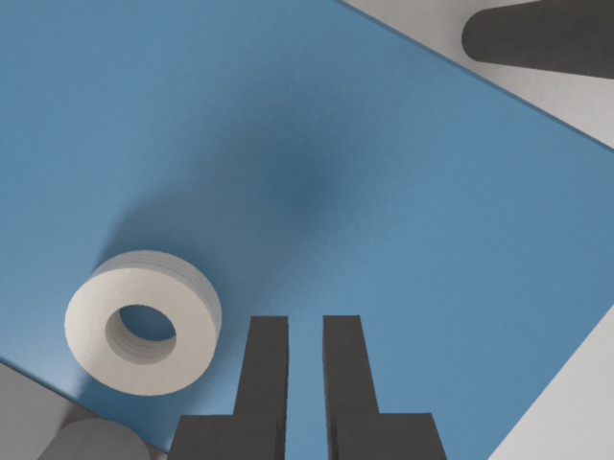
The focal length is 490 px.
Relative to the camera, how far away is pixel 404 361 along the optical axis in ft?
0.822

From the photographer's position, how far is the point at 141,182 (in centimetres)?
21.5

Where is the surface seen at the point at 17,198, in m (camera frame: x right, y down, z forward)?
(-0.128, -0.014, 0.217)

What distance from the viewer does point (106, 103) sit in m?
0.202

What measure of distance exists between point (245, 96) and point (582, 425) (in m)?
1.347

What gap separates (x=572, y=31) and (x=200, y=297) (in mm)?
512

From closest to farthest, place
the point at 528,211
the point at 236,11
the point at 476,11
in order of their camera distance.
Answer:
1. the point at 236,11
2. the point at 528,211
3. the point at 476,11

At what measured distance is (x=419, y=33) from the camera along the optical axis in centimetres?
88.1

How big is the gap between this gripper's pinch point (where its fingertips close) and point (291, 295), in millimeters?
66

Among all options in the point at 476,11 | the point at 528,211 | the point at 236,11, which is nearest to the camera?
the point at 236,11

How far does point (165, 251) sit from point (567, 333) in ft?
0.660

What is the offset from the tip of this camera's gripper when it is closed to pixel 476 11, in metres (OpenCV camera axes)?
(0.300, -0.425, 0.698)

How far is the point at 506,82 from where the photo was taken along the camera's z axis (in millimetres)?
914

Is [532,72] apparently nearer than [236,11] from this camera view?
No

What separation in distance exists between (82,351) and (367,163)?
6.07 inches

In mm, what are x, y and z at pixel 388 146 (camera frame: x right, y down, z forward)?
(35, -36, 210)

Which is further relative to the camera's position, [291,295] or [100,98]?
[291,295]

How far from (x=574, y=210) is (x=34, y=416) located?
28.8 cm

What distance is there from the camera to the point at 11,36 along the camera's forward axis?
19.3 centimetres

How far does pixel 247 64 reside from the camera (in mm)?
197

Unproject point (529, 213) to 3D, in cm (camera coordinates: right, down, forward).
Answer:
(10.0, -0.8, 22.2)

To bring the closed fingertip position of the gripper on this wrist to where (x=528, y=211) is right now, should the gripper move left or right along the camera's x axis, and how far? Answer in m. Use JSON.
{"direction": "right", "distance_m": 0.100}

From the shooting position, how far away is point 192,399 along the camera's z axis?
0.258m

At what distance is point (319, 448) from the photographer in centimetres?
27.1
